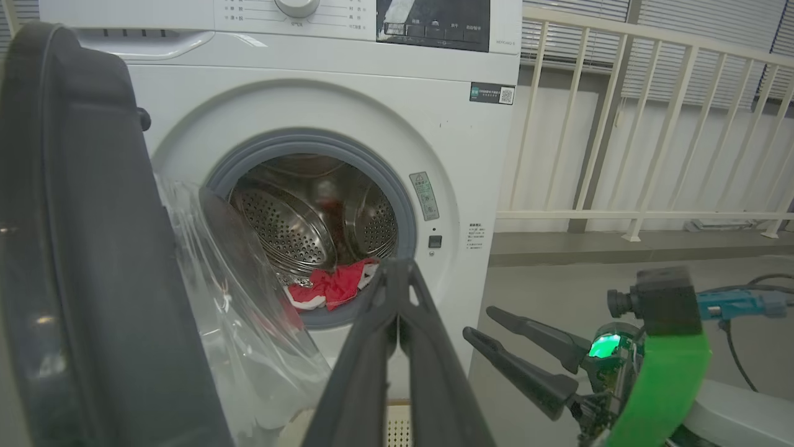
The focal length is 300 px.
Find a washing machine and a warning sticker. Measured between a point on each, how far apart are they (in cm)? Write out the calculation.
Washing machine: pixel (326, 104), depth ~ 41.1 cm
Warning sticker: pixel (423, 188), depth ~ 48.2 cm
Offset across the image ~ 17.3 cm
Depth offset = 48.2 - 41.1 = 7.1 cm
Distance = sqrt(offset across the image**2 + depth offset**2) = sqrt(17.3**2 + 7.1**2) = 18.7 cm
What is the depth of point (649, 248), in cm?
162.3
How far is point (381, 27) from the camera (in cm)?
37.4
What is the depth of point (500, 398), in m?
0.799
